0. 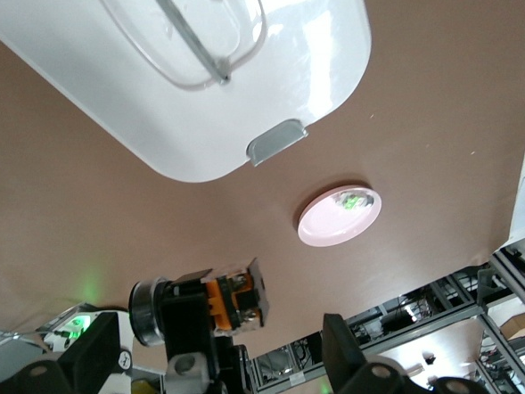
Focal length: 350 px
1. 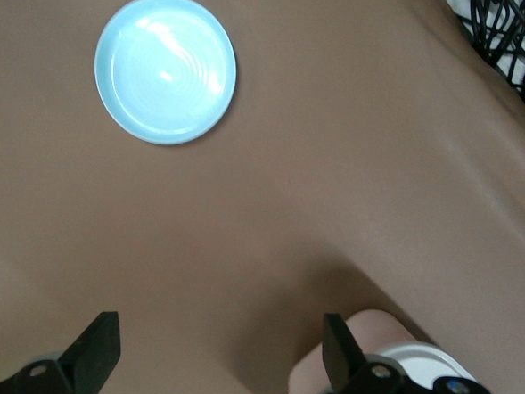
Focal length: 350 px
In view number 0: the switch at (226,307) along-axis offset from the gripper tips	46 mm
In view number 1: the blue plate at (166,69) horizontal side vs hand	left
